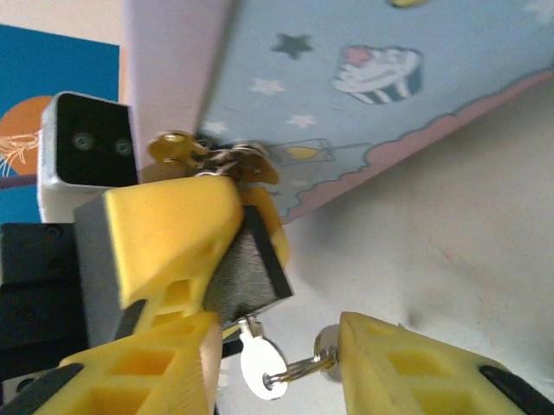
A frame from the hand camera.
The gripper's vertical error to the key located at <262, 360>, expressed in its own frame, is 5 millimeters down.
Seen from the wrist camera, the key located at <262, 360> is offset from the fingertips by 5 millimeters left.
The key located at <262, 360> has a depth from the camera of 91 millimeters.
